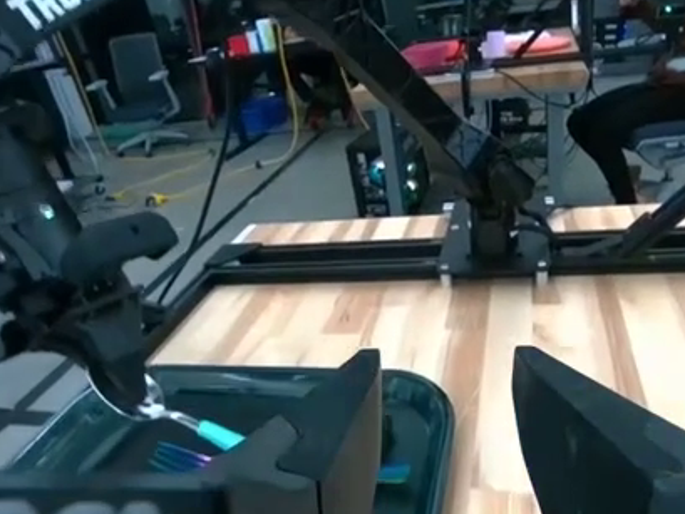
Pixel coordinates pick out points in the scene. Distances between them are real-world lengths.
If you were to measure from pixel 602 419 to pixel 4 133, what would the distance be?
0.405m

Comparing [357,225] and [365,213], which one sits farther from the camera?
[365,213]

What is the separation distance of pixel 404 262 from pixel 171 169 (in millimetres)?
4087

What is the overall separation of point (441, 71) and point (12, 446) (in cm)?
191.6

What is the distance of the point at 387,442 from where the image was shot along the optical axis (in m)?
0.417

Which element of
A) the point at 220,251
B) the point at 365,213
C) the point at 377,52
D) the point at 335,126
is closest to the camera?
the point at 377,52

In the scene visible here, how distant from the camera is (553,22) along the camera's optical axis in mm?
2014

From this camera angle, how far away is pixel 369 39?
1.484ft

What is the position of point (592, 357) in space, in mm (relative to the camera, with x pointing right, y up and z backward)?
(222, -89, -457)

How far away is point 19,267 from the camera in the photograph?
349 millimetres

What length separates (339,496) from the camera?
2.48 inches

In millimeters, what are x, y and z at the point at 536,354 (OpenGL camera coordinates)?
(37, -18, -98)

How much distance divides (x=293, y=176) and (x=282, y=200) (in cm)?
45.4

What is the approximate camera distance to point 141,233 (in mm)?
351

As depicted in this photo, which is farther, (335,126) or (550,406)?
(335,126)

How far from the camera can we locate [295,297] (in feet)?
2.166

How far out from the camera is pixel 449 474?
38.0 cm

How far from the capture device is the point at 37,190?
1.219 ft

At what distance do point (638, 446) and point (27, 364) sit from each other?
2.723 m

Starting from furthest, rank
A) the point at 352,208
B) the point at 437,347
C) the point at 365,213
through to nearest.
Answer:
1. the point at 352,208
2. the point at 365,213
3. the point at 437,347

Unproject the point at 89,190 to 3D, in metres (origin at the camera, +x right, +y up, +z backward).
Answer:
(-1.880, 0.498, -4.306)

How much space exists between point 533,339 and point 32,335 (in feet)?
1.322

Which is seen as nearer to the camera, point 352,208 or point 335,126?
point 352,208
